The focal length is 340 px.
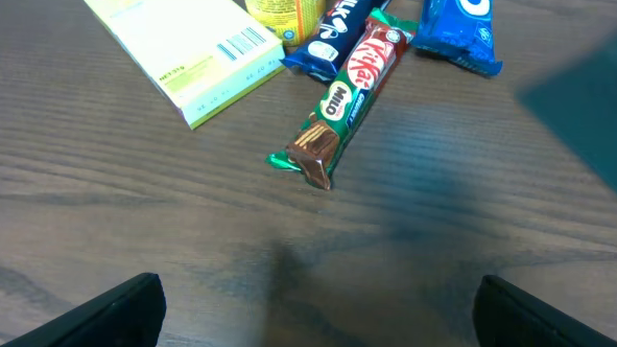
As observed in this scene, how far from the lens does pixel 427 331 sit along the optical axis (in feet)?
0.52

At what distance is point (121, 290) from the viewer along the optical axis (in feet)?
0.27

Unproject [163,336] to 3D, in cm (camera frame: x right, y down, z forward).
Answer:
(-7.0, 7.8, 16.4)

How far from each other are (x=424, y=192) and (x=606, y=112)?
0.431 feet

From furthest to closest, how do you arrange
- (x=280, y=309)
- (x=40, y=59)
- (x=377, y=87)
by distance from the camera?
1. (x=40, y=59)
2. (x=377, y=87)
3. (x=280, y=309)

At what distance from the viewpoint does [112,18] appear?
0.763 feet

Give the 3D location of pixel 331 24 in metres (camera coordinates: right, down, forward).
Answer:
(0.015, -0.098, 0.222)

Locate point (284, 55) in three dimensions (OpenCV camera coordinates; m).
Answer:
(-0.016, -0.078, 0.225)

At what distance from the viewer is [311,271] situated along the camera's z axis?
17.4 cm

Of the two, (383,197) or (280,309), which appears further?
(383,197)

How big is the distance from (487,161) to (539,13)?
0.470 ft

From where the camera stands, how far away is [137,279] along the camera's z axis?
8.7cm

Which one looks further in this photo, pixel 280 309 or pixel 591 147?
pixel 591 147

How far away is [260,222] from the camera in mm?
188

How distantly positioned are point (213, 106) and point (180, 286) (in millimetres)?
108

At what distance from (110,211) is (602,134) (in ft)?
0.97

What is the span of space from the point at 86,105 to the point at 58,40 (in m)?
0.08

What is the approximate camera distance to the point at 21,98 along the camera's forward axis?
0.24m

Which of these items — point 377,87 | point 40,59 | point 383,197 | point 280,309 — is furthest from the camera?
point 40,59

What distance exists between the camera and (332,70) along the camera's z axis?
21.3cm

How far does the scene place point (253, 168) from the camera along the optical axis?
0.667 feet

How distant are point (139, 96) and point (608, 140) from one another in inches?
11.80

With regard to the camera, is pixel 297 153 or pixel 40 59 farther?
pixel 40 59
